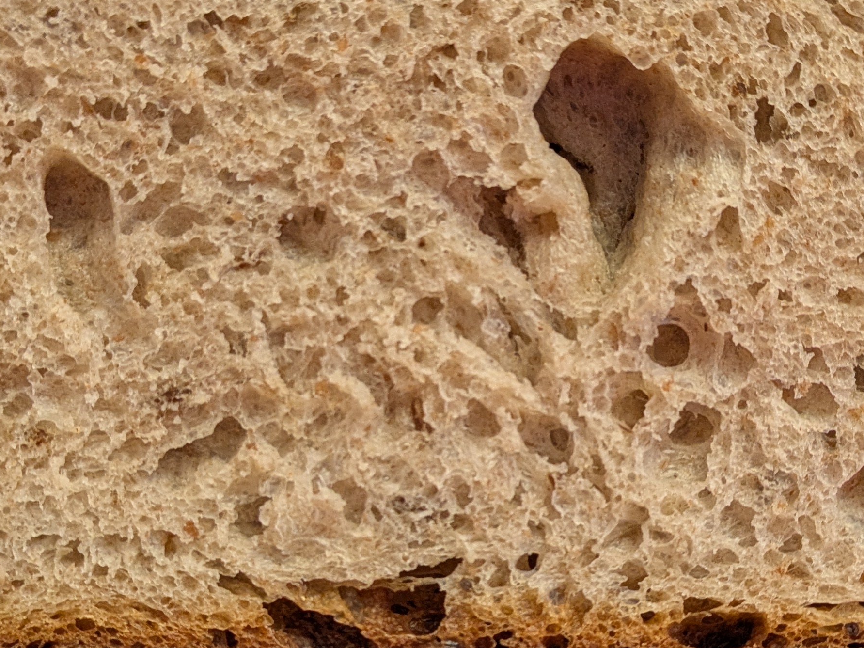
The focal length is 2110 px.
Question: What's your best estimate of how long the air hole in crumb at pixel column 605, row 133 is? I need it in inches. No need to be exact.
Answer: 1 inch

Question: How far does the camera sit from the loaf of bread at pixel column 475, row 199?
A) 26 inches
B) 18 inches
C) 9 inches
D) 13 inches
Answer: C

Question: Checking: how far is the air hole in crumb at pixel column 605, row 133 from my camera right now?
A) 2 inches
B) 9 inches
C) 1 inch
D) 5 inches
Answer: B

